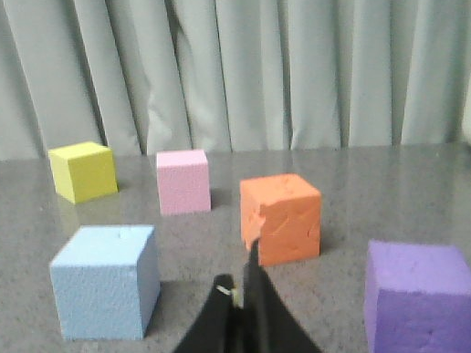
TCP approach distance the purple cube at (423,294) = 124 mm
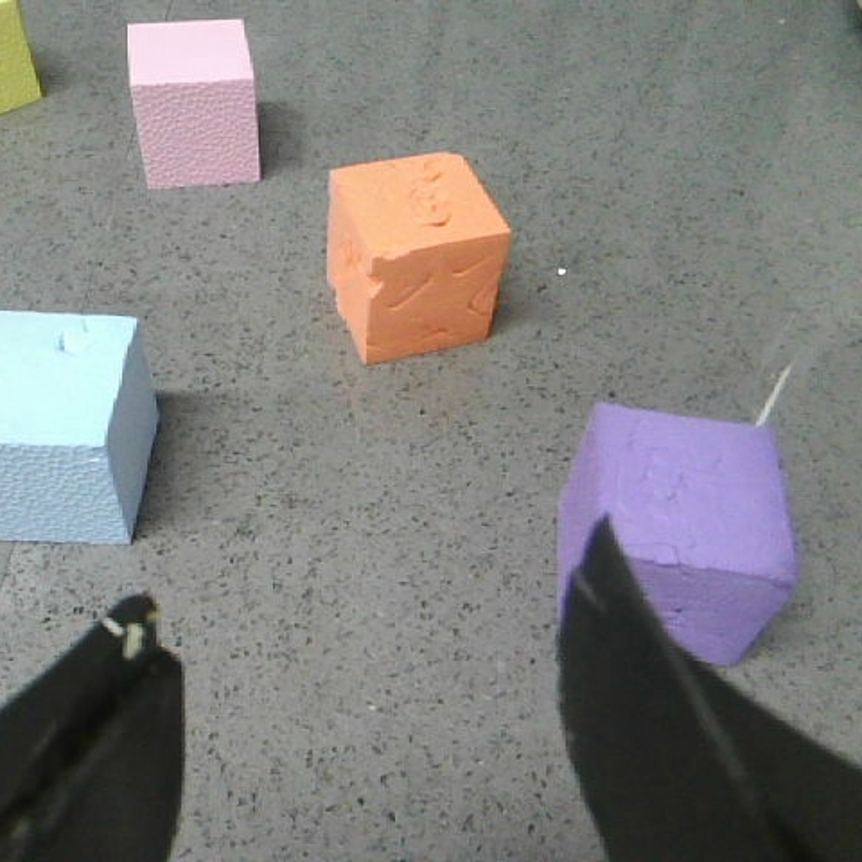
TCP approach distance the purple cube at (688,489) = 153 mm
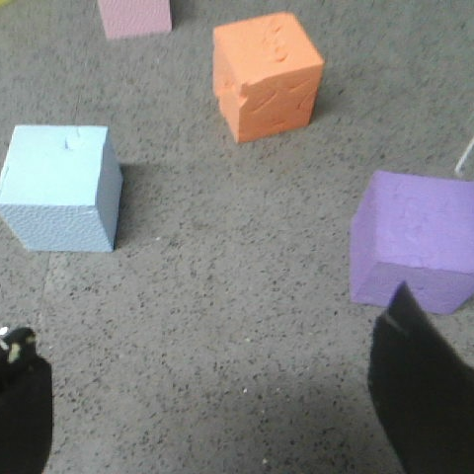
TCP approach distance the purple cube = 144 mm
